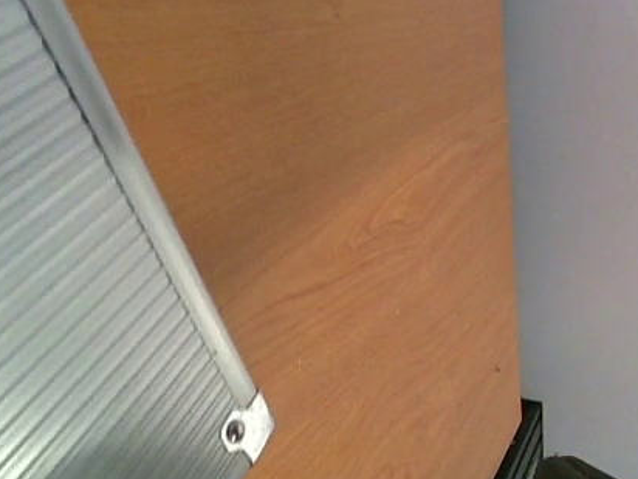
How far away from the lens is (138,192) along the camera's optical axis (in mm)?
173

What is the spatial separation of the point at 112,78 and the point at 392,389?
279mm

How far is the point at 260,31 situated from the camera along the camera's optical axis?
27.0 centimetres

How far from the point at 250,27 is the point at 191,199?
0.274 ft

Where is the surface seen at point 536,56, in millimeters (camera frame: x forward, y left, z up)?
(632, -211, 179)

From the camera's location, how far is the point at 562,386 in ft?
2.388

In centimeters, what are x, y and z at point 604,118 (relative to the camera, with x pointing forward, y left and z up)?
(62.1, -27.2, 11.5)

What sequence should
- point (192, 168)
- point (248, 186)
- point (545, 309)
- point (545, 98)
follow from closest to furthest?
point (192, 168)
point (248, 186)
point (545, 98)
point (545, 309)

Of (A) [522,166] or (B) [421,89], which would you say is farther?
(A) [522,166]

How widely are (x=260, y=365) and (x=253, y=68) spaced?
13.1 centimetres

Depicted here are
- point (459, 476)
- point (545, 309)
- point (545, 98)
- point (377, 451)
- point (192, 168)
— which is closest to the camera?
point (192, 168)

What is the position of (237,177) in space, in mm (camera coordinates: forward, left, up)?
(258, 35, 26)

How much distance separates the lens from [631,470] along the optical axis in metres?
0.723

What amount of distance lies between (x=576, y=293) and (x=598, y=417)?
0.155m

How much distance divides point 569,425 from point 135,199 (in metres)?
0.707

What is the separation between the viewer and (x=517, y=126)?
25.97 inches

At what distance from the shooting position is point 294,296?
0.298m

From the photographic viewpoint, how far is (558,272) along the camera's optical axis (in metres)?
0.686

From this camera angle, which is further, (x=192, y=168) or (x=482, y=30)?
(x=482, y=30)

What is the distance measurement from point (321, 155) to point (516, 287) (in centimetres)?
40.7

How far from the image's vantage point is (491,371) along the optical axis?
591 millimetres

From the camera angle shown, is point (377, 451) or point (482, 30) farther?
point (482, 30)

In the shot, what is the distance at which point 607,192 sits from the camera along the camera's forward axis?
0.640m
